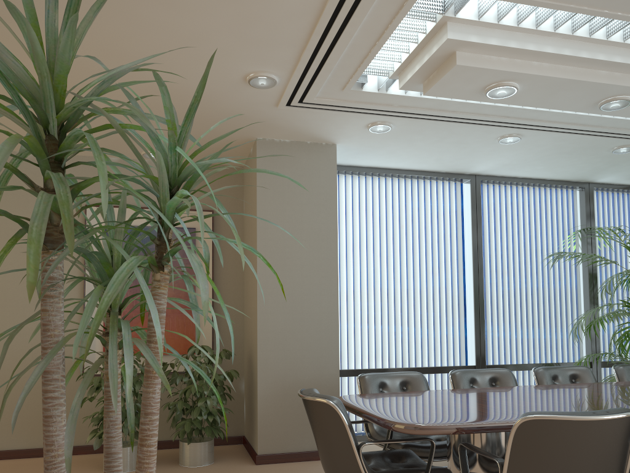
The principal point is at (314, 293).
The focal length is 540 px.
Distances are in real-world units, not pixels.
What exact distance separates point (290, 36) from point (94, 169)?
314cm

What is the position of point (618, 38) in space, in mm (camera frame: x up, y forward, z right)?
(1633, 3468, 1941)

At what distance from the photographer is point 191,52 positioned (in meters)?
3.54

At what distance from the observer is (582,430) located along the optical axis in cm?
236

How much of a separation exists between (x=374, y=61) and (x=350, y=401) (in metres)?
2.36

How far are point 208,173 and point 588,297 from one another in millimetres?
6568

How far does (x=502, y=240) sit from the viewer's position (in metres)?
6.62

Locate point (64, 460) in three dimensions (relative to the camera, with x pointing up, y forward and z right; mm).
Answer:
(-349, 1143, -527)

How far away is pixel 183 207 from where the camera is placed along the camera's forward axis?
3.91 feet

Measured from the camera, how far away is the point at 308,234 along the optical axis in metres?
5.21

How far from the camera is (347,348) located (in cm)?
609

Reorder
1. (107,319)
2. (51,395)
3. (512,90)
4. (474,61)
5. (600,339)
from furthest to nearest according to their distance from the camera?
(600,339) → (512,90) → (474,61) → (107,319) → (51,395)

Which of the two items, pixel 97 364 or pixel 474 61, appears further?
pixel 474 61

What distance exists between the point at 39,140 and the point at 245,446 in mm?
4901

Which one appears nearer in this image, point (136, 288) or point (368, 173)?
point (136, 288)

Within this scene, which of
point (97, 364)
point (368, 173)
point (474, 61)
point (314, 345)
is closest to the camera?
point (97, 364)

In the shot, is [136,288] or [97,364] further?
[136,288]

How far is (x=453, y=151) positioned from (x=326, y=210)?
151 cm

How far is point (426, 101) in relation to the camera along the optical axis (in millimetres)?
4347

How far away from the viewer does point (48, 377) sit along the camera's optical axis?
1.13 metres

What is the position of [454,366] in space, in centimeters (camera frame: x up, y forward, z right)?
(-84, 626, 162)

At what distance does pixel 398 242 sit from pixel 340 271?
2.65 feet

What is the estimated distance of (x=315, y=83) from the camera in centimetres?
398
